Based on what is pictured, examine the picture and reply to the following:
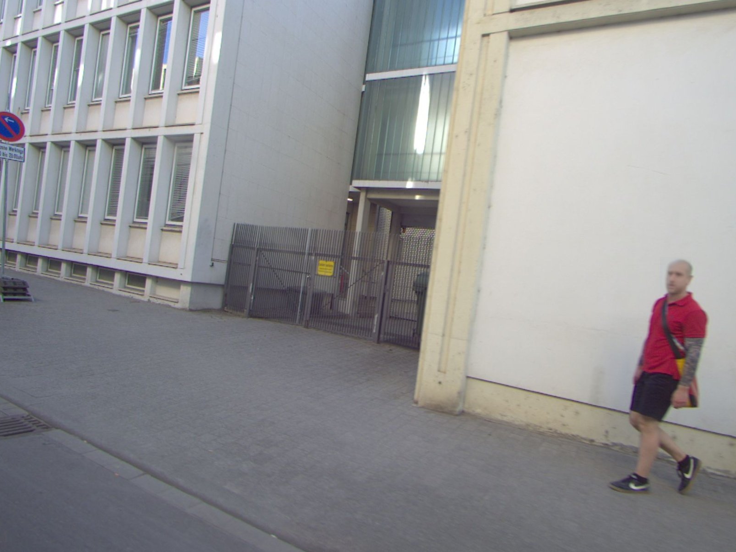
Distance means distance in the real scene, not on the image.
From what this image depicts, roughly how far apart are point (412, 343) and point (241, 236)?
5221 millimetres

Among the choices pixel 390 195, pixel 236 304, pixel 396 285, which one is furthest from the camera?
pixel 390 195

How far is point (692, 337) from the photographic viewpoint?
11.1 feet

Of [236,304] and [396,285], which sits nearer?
[396,285]

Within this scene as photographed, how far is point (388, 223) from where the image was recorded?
18021mm

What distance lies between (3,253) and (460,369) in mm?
16557

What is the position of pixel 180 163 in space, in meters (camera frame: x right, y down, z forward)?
(-4.60, -2.66, 11.32)

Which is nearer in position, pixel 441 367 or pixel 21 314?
pixel 441 367

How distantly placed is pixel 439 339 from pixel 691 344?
2.42 m

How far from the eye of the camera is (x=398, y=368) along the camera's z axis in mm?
7115

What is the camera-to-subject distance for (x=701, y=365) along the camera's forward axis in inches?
128

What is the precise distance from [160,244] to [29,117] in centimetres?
743

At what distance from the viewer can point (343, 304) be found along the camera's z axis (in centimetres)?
1530

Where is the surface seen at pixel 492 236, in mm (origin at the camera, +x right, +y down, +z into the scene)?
(1403, -423, 5073)

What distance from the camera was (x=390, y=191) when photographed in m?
14.3

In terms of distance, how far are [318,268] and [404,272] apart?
1953mm

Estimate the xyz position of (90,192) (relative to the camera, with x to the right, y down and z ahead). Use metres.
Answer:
(-7.46, -2.15, 12.44)

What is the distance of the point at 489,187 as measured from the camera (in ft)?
16.5

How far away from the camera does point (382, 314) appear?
8.89 metres

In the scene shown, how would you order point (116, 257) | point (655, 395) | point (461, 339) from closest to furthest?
point (655, 395) < point (461, 339) < point (116, 257)

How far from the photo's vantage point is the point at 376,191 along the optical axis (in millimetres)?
14498

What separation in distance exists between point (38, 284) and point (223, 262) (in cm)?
551

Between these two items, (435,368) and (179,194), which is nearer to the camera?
(435,368)
